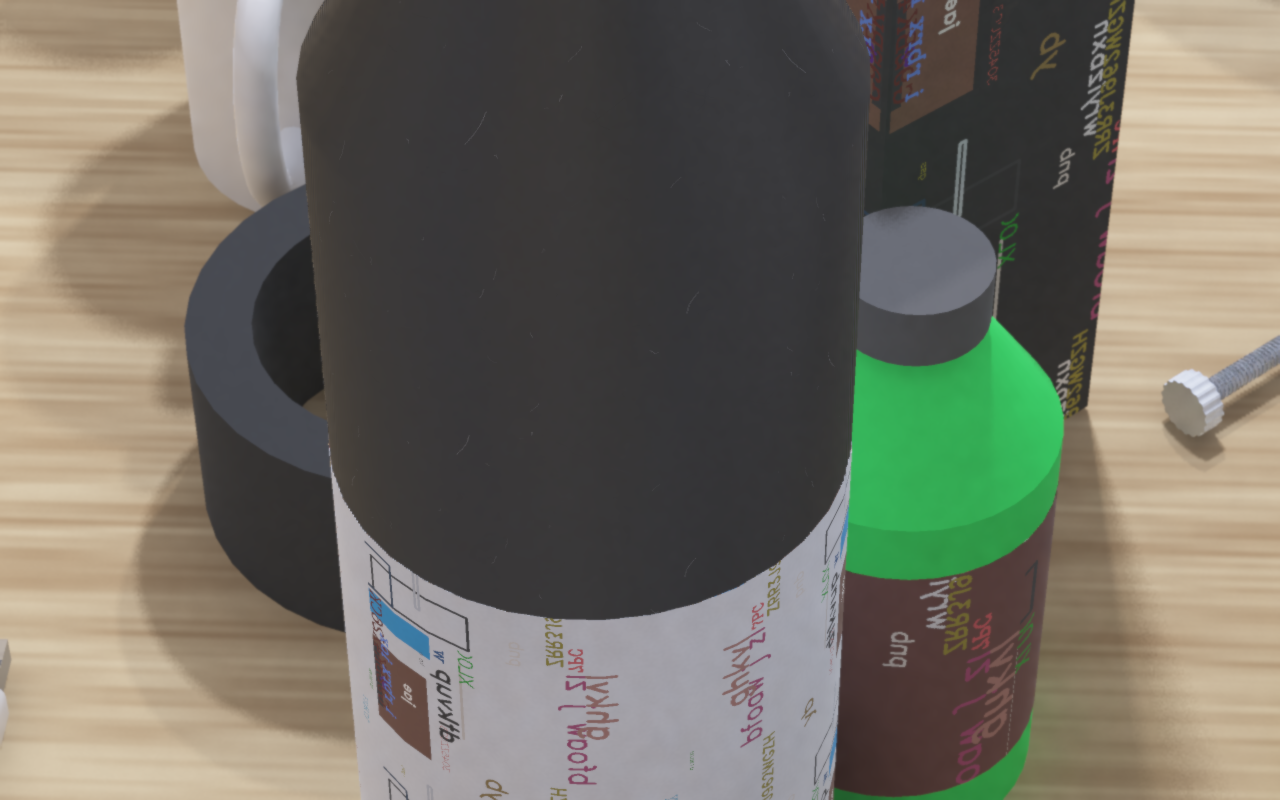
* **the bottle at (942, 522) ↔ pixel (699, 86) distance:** 18cm
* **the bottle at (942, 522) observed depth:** 67cm
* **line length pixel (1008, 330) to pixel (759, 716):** 20cm
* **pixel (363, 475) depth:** 58cm
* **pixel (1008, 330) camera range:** 79cm
